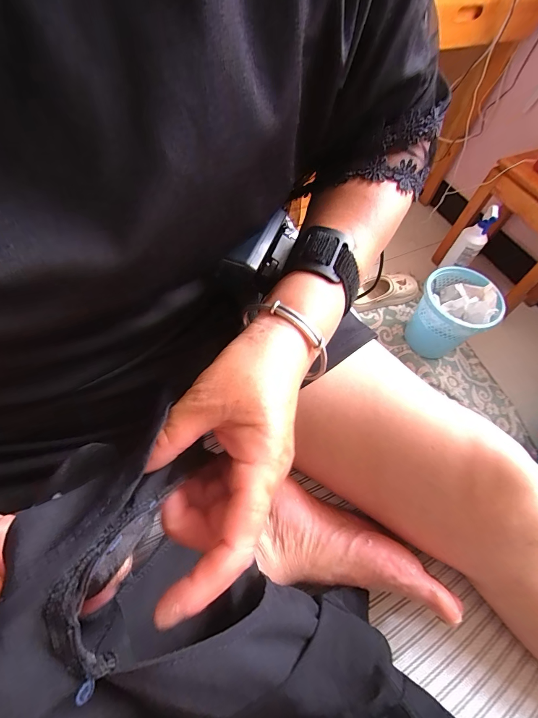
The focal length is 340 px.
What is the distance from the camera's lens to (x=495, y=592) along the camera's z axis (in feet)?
0.94

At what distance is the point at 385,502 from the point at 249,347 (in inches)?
8.15

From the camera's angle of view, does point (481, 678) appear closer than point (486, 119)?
Yes

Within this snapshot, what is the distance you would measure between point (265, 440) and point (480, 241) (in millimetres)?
1207

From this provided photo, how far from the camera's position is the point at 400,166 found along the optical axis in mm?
237

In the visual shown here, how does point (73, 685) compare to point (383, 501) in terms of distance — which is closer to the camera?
point (73, 685)

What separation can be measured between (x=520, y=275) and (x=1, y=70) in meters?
1.67

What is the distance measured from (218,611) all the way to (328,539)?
0.11 metres

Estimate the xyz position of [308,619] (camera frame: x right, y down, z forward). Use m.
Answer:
(0.029, 0.189, 0.243)

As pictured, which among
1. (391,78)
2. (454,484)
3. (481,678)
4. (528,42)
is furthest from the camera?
(528,42)

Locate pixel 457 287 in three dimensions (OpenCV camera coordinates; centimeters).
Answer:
(58.9, -22.3, 104.7)

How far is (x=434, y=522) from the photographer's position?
278 millimetres

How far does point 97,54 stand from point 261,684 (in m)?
0.32

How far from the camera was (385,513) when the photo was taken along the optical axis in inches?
11.86

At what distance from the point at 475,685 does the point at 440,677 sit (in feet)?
0.11

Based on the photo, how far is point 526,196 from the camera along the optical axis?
1.07 meters

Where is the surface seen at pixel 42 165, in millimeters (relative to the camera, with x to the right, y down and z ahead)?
(-77, -66, 114)

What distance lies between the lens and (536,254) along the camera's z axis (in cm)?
120.6

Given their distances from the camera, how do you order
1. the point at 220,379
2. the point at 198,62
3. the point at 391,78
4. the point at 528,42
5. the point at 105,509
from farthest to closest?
the point at 528,42, the point at 391,78, the point at 220,379, the point at 105,509, the point at 198,62

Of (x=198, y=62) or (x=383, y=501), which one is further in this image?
(x=383, y=501)

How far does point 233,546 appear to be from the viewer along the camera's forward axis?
5.81 inches

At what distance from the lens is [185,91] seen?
0.11m

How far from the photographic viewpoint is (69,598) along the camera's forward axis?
123 mm
